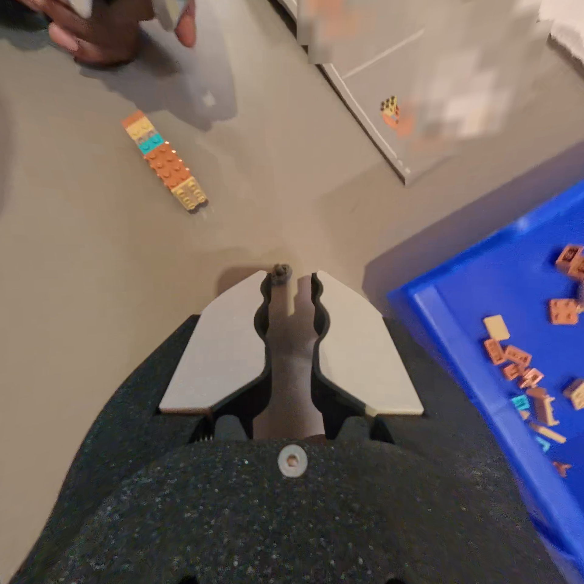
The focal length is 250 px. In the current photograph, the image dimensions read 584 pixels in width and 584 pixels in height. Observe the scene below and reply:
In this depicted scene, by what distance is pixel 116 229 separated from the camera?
0.174 metres

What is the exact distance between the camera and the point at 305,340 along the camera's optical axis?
0.546 ft

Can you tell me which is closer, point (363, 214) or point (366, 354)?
point (366, 354)

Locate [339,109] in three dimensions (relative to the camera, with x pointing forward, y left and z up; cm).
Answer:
(18.7, -3.6, 13.9)

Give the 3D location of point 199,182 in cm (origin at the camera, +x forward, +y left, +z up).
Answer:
(17.9, 6.8, 8.0)

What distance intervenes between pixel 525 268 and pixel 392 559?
8.09 inches

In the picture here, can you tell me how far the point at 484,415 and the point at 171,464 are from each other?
134 mm

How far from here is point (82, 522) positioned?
0.144 ft

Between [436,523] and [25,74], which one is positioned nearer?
[436,523]

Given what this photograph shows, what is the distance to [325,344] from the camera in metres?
0.082

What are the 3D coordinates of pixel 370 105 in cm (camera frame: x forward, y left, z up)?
(18.4, -5.9, 14.1)

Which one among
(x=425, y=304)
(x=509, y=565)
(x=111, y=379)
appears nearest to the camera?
(x=509, y=565)

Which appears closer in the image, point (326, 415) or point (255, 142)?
point (326, 415)

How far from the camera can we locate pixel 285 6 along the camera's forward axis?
0.601 ft

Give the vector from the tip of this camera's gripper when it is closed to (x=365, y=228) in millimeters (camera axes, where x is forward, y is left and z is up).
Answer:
(32, -53, 36)

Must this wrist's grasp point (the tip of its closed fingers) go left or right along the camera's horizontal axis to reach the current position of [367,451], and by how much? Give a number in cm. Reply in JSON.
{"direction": "right", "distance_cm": 1.6}

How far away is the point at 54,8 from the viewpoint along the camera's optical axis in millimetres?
144

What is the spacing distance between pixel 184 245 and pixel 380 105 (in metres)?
0.178

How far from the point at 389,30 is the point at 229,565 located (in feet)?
0.982

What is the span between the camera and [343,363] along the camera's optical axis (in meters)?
0.076

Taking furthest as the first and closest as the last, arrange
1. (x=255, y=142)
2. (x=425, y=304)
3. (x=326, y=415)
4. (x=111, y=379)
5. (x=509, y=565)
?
(x=255, y=142) → (x=111, y=379) → (x=425, y=304) → (x=326, y=415) → (x=509, y=565)

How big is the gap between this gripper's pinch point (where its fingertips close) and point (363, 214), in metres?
0.077

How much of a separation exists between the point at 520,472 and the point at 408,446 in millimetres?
108

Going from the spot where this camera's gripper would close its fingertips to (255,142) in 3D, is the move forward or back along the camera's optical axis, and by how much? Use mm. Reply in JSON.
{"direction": "forward", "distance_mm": 39}

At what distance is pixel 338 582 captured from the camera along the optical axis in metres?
0.036

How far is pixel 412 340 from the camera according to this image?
0.085 metres

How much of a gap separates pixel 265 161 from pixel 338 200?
6.1cm
